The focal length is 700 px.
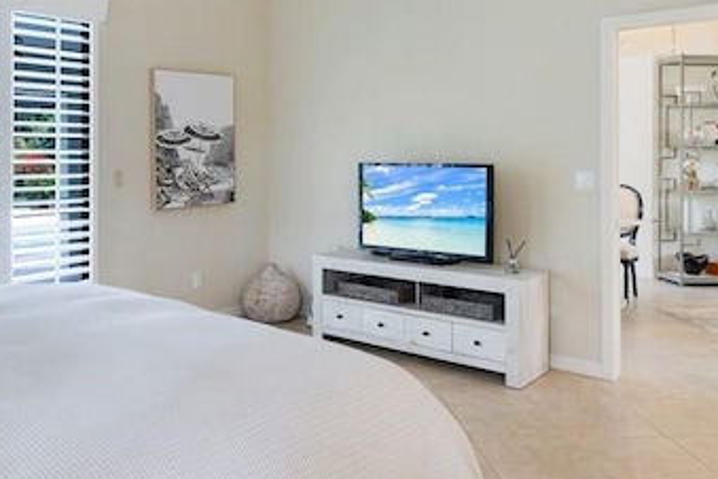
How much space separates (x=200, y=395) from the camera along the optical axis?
160 cm

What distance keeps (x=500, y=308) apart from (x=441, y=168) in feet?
3.02

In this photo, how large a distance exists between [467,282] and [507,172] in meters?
0.76

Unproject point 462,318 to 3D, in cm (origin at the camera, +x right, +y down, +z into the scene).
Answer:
(60, 45, 420)

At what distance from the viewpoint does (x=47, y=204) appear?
410cm

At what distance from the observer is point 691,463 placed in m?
3.17

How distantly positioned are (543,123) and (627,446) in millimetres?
1846

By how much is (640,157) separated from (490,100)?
3880 mm

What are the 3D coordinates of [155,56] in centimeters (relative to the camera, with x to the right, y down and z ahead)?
(-139, -125, 458)

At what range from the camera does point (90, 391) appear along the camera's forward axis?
5.32 ft

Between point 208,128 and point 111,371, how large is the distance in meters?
3.44

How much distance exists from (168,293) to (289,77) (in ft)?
6.20

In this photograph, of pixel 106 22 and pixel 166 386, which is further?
pixel 106 22

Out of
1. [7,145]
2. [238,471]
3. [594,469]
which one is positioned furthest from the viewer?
[7,145]

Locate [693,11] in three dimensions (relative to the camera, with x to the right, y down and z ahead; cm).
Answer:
(174, -120, 365)

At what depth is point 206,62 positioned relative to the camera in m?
4.94

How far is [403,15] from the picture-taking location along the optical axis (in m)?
4.69

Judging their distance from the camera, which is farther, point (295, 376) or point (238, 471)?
point (295, 376)

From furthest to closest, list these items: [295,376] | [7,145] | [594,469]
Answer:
[7,145], [594,469], [295,376]

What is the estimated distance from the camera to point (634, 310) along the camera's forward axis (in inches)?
239

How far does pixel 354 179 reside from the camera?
5.06 metres

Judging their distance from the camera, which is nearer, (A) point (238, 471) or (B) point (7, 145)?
(A) point (238, 471)

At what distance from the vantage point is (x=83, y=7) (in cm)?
408
